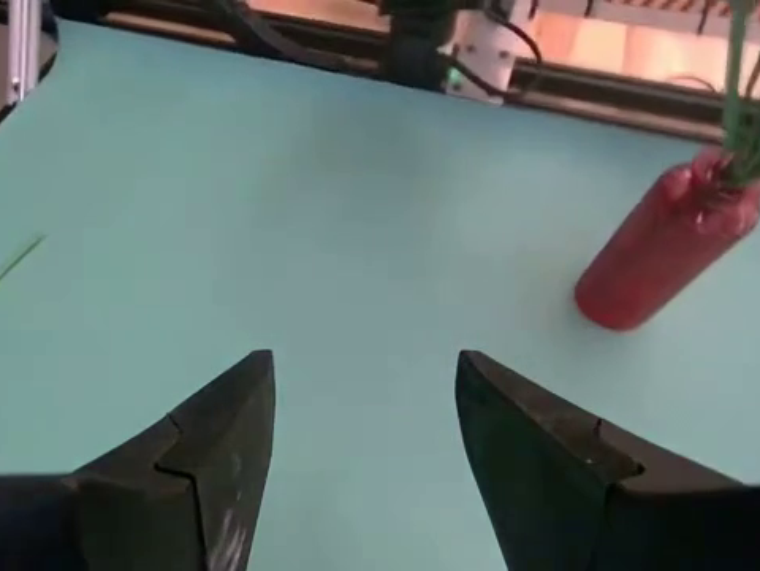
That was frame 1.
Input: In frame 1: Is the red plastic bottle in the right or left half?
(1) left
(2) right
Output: (2)
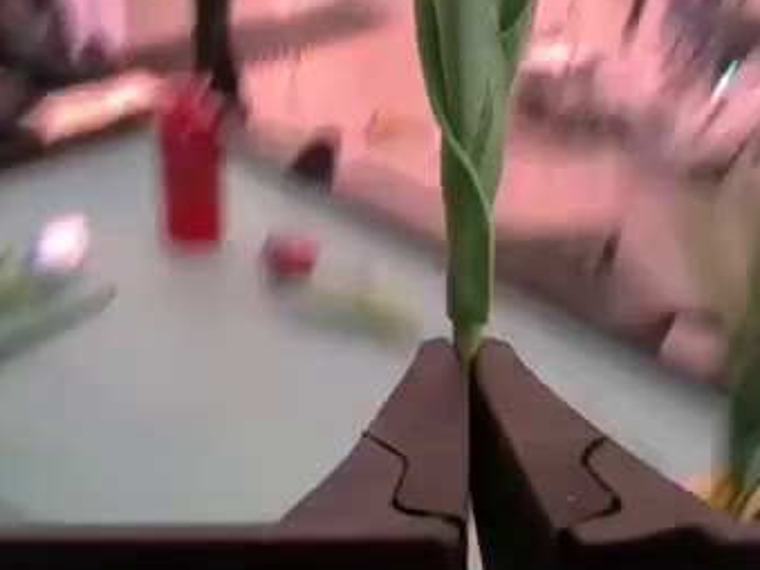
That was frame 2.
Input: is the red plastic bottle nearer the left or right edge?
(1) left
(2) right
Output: (1)
